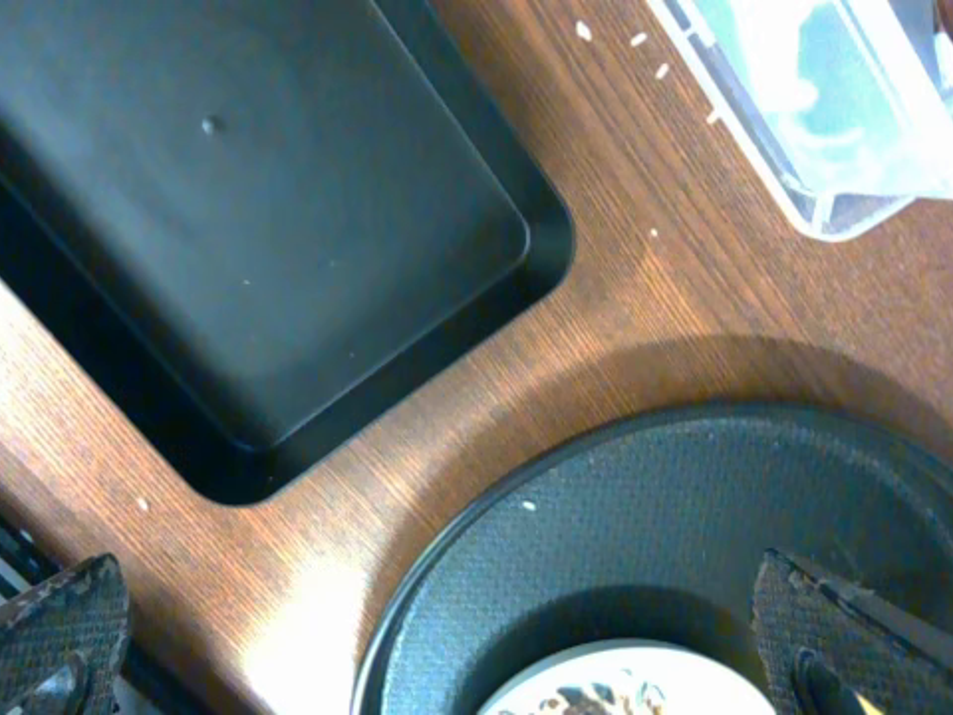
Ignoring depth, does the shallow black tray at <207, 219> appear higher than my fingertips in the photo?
yes
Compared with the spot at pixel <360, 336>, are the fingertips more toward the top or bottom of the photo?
bottom
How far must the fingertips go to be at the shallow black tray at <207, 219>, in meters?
0.233m
